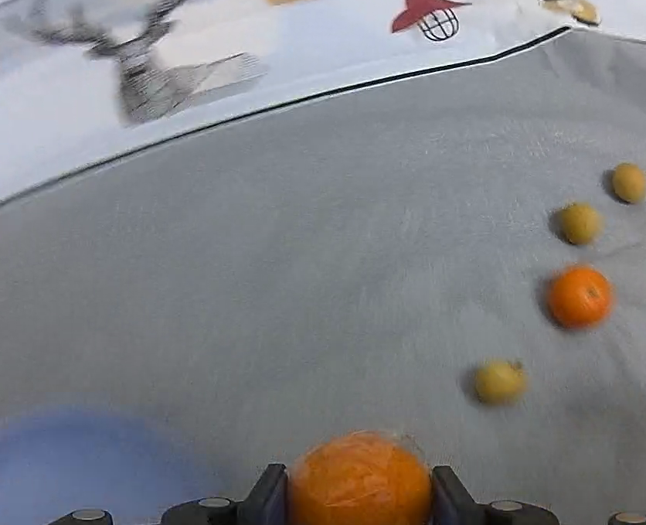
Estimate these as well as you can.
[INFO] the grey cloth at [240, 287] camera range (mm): 326
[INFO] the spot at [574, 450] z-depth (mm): 263
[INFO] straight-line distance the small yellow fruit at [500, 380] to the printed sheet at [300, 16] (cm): 34
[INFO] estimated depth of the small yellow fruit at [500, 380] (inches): 11
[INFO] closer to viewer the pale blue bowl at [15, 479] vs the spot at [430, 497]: spot at [430, 497]
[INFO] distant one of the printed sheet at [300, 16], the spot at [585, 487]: printed sheet at [300, 16]
